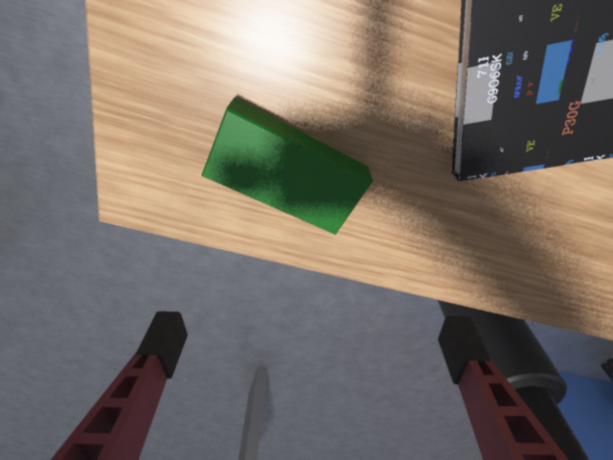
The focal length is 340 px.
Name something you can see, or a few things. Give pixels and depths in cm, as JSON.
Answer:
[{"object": "block", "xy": [285, 168], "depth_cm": 21.2}]

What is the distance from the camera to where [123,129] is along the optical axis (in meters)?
0.226

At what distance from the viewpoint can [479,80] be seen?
0.628 ft

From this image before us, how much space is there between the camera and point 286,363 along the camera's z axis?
1.496 m

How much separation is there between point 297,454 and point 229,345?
106.6 cm

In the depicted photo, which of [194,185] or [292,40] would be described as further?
[194,185]

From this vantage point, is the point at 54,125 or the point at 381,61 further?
the point at 54,125

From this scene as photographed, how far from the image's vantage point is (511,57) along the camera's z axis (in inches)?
7.26

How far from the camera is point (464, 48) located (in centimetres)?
19.3

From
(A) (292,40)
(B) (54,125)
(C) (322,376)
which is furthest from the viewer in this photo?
(C) (322,376)

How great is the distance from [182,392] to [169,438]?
509mm

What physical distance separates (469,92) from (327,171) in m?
0.093

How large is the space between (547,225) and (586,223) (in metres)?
0.030

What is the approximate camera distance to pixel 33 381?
160.1cm

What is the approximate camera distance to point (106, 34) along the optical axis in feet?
0.637

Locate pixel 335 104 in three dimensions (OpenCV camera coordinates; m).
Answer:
(0.019, -0.079, 0.215)

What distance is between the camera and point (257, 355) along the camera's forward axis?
1.463 m

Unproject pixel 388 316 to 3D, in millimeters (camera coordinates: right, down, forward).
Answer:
(318, 336, 1315)
